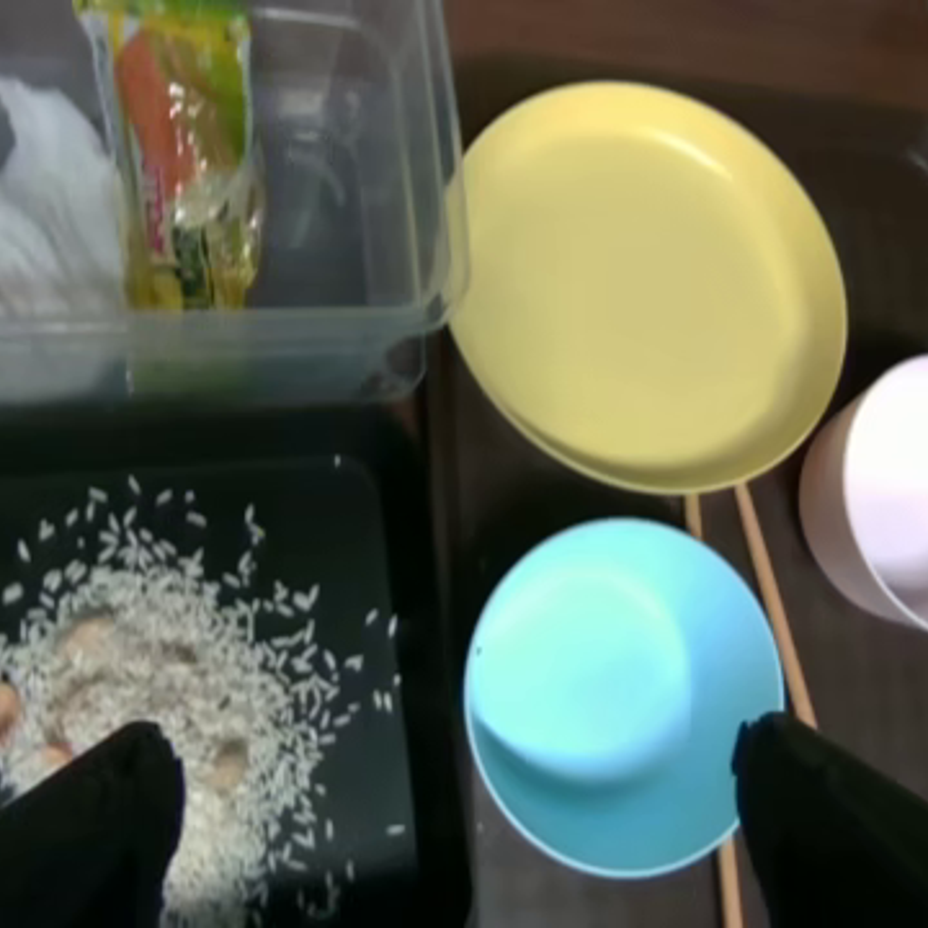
Am I, at my fingertips, closer than 0.4 m to the plate at x=645, y=326?
Yep.
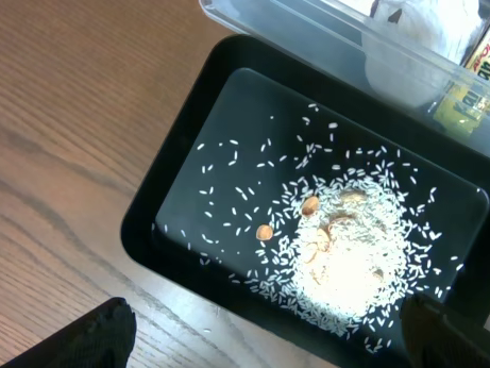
Am I, at my fingertips, closer than 0.5 m to the black tray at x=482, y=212?
Yep.
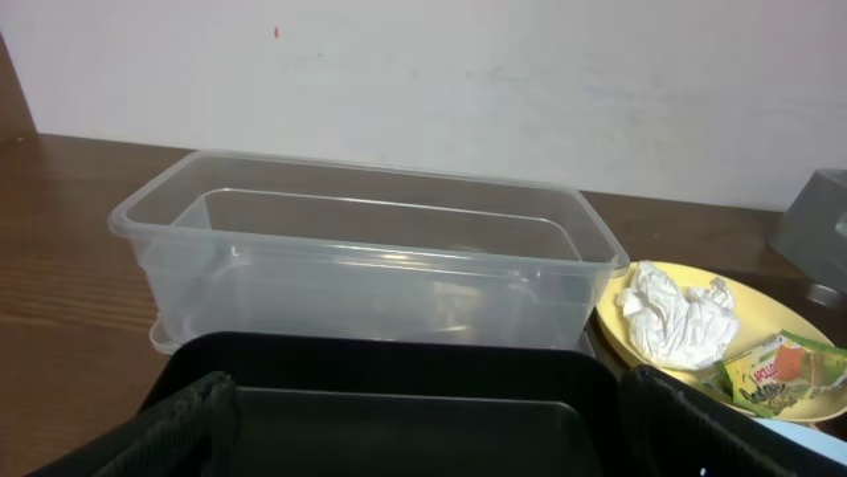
Am I, at my fingertips, closer than 0.9 m to the plate at x=765, y=317?
Yep.
